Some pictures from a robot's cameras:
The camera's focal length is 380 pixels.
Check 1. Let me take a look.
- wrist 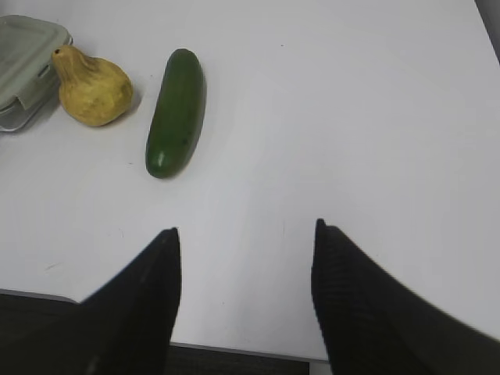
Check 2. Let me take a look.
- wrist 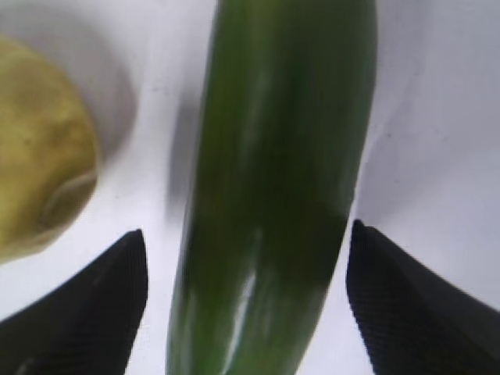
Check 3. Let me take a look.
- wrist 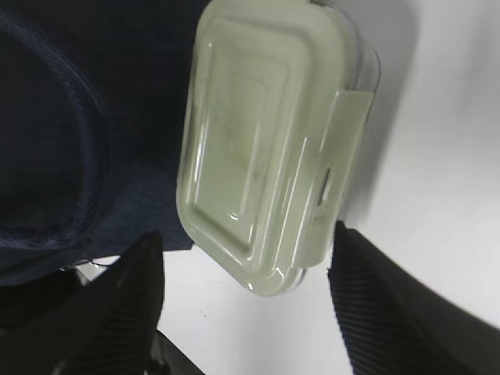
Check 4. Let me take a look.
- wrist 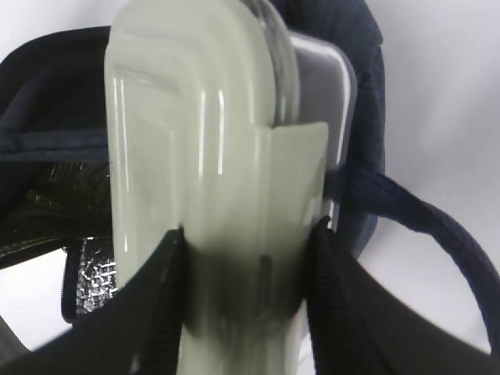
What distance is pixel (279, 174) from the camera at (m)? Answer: approximately 0.094m
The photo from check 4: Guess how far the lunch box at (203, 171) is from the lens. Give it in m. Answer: approximately 0.099m
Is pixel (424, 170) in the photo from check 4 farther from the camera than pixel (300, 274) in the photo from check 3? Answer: yes
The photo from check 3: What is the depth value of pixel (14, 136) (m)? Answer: approximately 0.209m
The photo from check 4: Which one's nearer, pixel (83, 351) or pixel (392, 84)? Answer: pixel (83, 351)
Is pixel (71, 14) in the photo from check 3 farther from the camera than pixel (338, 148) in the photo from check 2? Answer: yes
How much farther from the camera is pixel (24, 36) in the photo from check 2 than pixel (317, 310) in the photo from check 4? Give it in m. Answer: 0.037m
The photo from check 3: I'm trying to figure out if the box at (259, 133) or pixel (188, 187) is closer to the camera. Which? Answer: the box at (259, 133)
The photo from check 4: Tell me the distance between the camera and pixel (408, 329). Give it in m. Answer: approximately 0.069m
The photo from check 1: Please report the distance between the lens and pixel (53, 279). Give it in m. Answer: approximately 0.341m
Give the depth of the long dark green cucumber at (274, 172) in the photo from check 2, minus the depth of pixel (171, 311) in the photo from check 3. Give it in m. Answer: -0.287m
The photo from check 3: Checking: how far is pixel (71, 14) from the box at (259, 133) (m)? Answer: approximately 0.128m
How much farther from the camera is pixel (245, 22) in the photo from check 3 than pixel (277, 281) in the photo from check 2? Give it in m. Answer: 0.078m
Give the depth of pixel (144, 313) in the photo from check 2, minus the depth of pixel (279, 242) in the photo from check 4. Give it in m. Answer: 0.065m
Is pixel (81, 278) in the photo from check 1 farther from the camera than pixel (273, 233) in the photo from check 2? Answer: yes
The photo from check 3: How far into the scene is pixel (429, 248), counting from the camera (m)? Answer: approximately 0.192m
